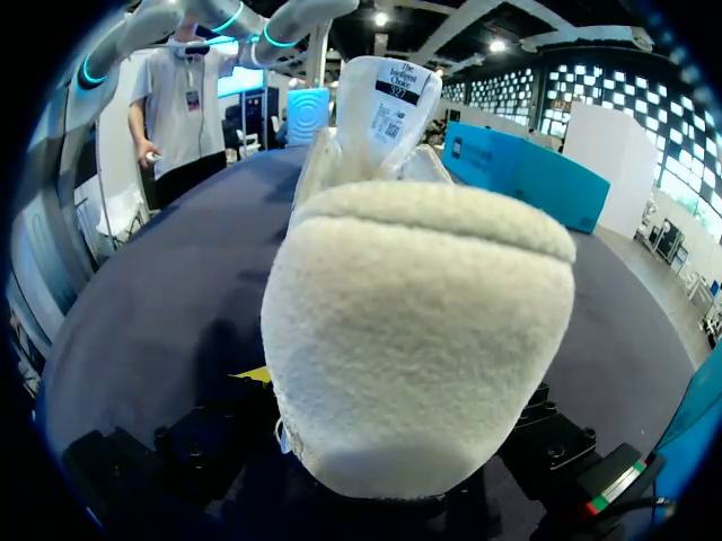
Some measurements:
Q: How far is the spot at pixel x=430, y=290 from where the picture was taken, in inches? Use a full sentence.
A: The estimated depth of the spot at pixel x=430, y=290 from the camera is 1.6in.
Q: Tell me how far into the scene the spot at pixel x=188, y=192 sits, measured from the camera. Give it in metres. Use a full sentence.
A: The range from the camera to the spot at pixel x=188, y=192 is 0.389m.
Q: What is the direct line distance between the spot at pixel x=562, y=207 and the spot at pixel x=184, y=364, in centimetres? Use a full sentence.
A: From the spot at pixel x=562, y=207 to the spot at pixel x=184, y=364 it is 57.7cm.
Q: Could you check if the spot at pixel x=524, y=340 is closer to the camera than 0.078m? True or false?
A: true
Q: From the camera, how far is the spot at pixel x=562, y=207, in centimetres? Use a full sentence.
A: The spot at pixel x=562, y=207 appears at a camera distance of 34.5cm.
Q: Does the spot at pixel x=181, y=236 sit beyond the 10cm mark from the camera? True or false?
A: true
